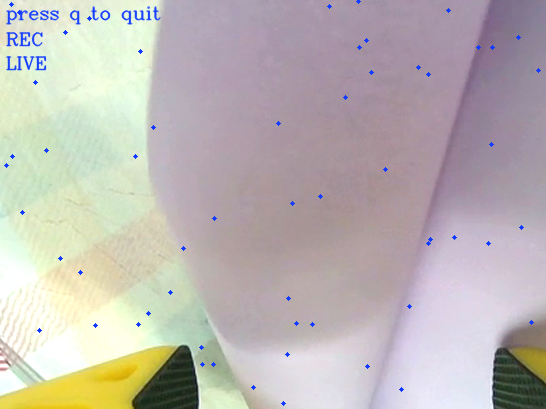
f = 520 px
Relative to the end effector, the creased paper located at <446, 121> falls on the right.
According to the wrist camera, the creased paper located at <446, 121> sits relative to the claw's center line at five centimetres up.
